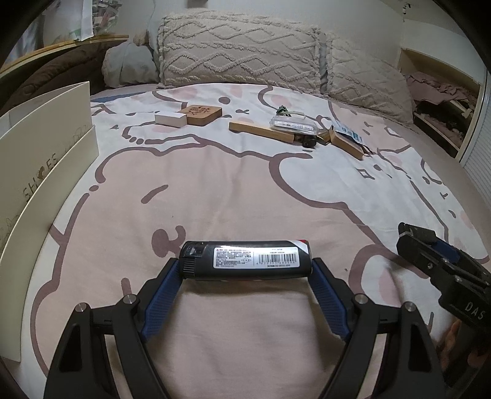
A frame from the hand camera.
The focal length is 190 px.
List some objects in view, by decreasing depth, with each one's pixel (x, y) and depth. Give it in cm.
small white box: [175, 119]; 26.9 cm
long wooden block: [239, 126]; 25.9 cm
clear plastic case: [295, 125]; 24.4 cm

